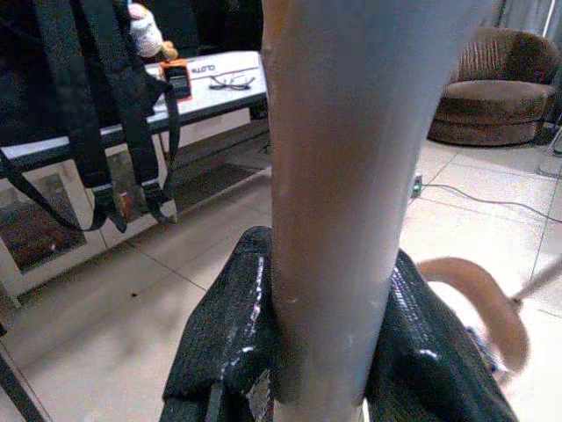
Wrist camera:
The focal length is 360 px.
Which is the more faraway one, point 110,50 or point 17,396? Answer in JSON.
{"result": "point 17,396"}
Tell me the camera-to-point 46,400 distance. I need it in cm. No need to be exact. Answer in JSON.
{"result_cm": 90}
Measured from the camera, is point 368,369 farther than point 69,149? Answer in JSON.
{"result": false}
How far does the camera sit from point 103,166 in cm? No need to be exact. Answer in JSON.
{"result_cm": 56}
